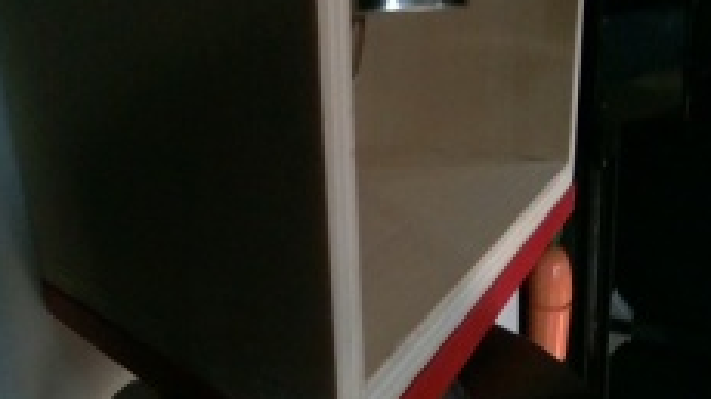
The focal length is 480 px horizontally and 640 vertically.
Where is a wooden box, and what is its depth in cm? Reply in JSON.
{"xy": [295, 245], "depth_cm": 5.6}
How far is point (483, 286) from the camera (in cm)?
8.5
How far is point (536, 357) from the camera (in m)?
0.088
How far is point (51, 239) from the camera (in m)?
0.099
